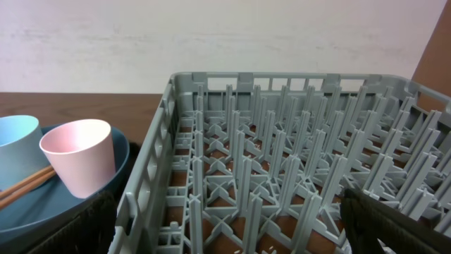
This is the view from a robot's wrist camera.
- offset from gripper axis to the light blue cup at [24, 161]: Left 24.2 centimeters and down 8.1 centimeters.
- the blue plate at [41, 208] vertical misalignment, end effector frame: Down 14.0 centimeters.
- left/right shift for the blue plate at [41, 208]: Left 22.9 centimeters.
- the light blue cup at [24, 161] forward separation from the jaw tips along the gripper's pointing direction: 15.7 centimeters.
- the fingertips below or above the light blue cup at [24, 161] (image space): Below.
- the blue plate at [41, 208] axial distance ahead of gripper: 14.1 centimeters.
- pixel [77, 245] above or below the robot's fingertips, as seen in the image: Below.
